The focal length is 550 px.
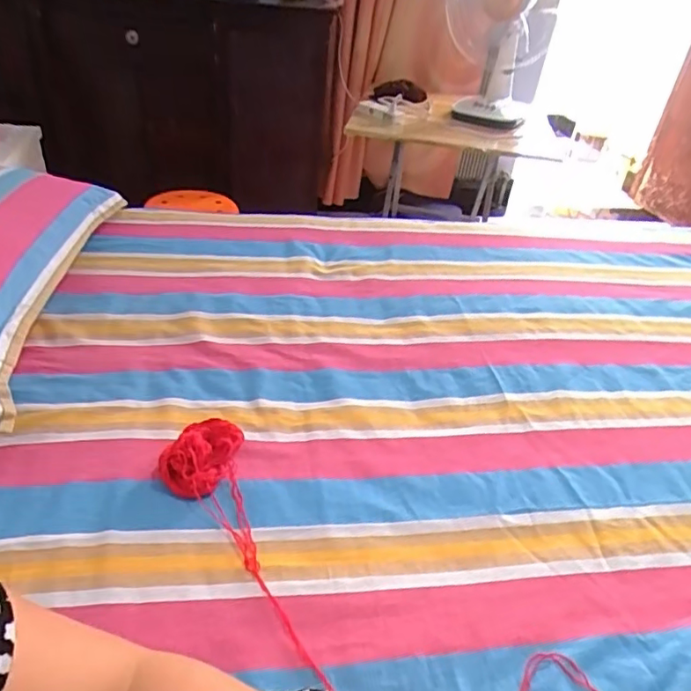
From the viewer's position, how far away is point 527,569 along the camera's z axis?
0.578m

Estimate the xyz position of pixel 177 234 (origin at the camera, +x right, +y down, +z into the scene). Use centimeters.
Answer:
(-34.4, -22.7, 112.2)

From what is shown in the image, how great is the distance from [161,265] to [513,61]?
139.1cm

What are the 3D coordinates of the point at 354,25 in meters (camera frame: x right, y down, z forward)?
(0.027, -0.999, 1.707)

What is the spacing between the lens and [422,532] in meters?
0.604

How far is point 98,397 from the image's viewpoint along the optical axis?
2.416 ft

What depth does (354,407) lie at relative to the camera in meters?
0.758

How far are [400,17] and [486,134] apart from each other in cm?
51.7

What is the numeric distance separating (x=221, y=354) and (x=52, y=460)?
266 millimetres

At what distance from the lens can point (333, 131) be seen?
1.884m

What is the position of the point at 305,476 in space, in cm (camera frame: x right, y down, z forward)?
(-4.9, 15.8, 66.0)

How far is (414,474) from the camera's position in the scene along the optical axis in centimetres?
66.9

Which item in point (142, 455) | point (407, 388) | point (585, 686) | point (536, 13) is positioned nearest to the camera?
point (585, 686)

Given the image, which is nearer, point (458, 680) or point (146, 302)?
point (458, 680)

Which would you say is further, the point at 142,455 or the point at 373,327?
the point at 373,327

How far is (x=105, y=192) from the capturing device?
3.677ft

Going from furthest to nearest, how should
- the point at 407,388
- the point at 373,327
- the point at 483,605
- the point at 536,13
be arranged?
the point at 536,13
the point at 373,327
the point at 407,388
the point at 483,605

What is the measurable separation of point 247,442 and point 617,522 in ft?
1.459

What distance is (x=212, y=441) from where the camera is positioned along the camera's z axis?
640 millimetres

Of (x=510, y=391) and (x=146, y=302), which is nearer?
(x=510, y=391)

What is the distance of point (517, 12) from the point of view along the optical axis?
1.661m

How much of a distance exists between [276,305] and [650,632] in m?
0.672

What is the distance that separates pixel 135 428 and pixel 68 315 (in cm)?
29.7
